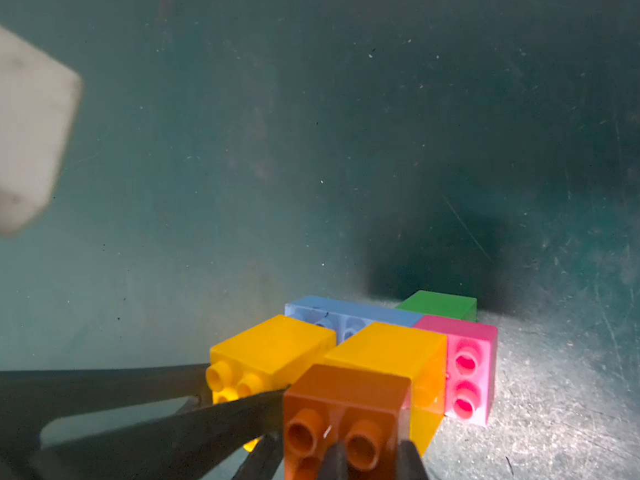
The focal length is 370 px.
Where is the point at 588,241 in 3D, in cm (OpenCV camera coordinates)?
(12.3, 0.1, 15.7)

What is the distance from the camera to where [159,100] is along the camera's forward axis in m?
0.299

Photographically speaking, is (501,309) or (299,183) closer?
(501,309)

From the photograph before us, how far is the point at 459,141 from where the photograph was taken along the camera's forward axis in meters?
0.185

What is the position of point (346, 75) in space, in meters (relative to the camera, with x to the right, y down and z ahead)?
(0.016, -0.087, 0.216)

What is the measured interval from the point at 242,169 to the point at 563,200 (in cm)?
19.3

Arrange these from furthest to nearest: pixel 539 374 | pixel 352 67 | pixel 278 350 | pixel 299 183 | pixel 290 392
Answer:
pixel 299 183 > pixel 352 67 > pixel 539 374 > pixel 278 350 > pixel 290 392

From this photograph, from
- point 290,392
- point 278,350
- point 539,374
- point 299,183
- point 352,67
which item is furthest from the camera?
point 299,183

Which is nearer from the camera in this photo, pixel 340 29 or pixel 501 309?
pixel 501 309

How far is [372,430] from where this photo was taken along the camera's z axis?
84 millimetres

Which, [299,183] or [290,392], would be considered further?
[299,183]

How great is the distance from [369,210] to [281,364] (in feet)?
0.348

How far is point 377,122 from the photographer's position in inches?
8.18

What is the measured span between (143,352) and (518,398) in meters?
0.297

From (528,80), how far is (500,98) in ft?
0.044

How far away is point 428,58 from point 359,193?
0.075 meters

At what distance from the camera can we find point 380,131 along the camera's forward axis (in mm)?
207

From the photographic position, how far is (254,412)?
0.111 m

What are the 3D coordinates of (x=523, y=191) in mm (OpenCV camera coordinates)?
(98, -22, 171)

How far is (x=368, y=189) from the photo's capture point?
8.41 inches

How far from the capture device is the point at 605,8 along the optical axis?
150 millimetres

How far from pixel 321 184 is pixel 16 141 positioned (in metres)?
0.170

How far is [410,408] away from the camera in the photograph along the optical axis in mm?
101
